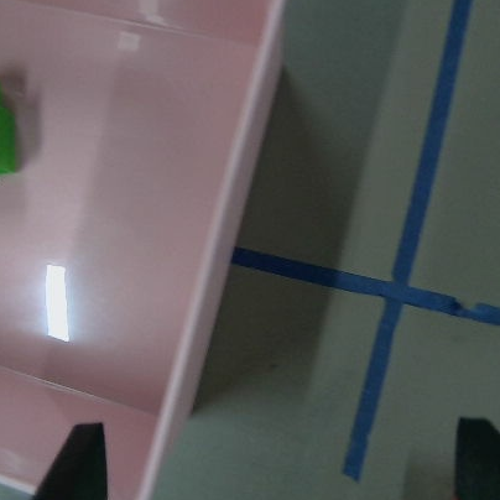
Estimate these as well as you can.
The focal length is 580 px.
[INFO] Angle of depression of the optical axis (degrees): 83 degrees
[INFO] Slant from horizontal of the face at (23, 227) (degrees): 0 degrees
